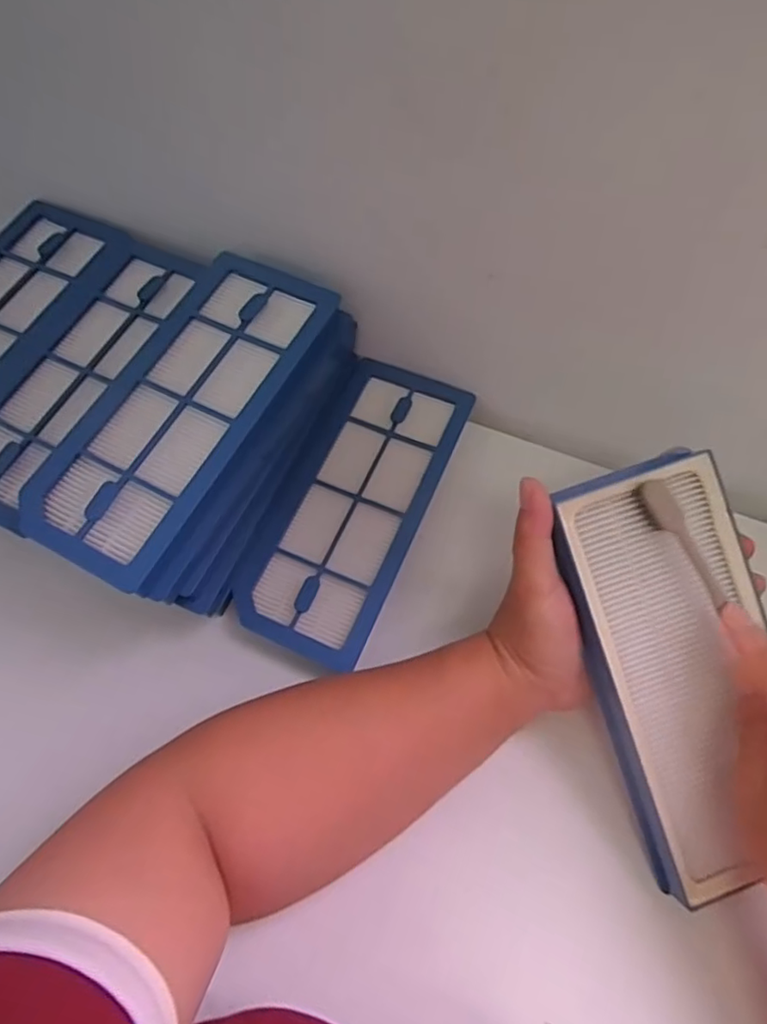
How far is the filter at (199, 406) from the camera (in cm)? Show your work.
Opposite edges: (300, 278), (89, 571)
Real size ≈ 20.4 cm
Apparent size = √((300 - 89)² + (571 - 278)²) = 361 px
Focal length ≈ 590 px
Depth = focal length · real size / apparent size = 590 · 20.4 / 361 = 33.3 cm
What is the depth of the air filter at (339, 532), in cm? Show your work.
Opposite edges: (411, 371), (283, 647)
Real size ≈ 19.7 cm
Apparent size = √((411 - 283)² + (647 - 371)²) = 304 px
Depth = focal length · real size / apparent size = 590 · 19.7 / 304 = 38.2 cm
